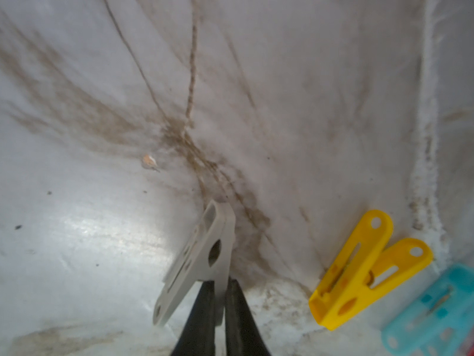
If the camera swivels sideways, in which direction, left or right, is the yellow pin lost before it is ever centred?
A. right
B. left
B. left
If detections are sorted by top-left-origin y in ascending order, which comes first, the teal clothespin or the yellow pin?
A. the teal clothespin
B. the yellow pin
B. the yellow pin
